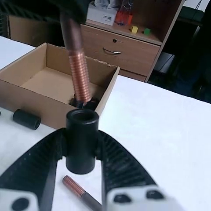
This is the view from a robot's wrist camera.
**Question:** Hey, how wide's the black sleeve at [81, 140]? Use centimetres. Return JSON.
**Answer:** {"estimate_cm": 2.0}

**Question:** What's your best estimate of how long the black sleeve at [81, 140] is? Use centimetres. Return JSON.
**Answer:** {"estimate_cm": 4.5}

